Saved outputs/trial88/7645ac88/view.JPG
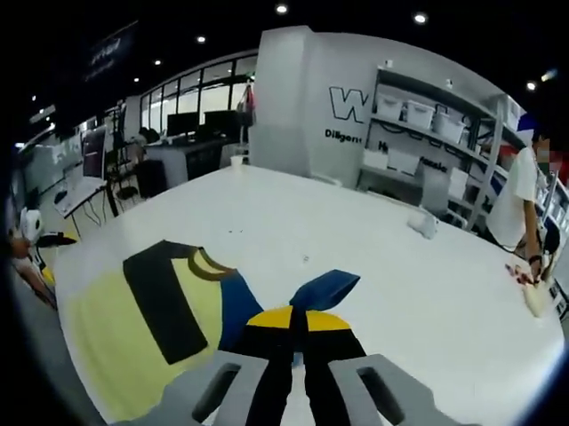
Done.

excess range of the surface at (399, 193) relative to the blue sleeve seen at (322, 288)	6.7 feet
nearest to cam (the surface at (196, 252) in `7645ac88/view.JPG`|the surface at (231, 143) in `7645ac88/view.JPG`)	the surface at (196, 252) in `7645ac88/view.JPG`
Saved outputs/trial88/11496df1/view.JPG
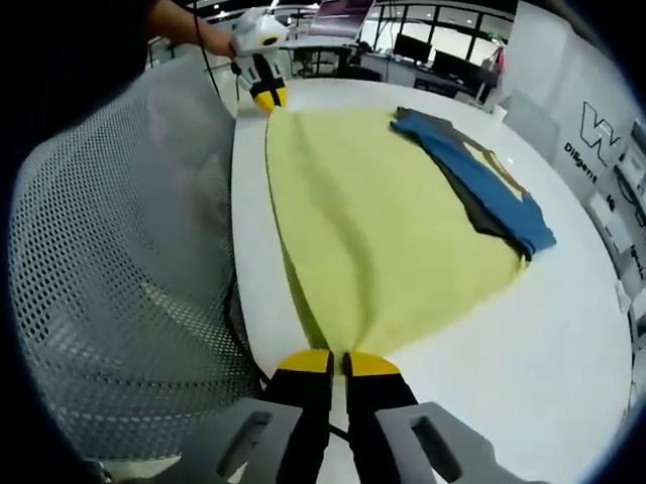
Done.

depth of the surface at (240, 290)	0.4 feet
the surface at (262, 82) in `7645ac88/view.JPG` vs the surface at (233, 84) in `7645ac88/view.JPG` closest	the surface at (262, 82) in `7645ac88/view.JPG`
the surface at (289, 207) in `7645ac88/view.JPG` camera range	2.2 feet
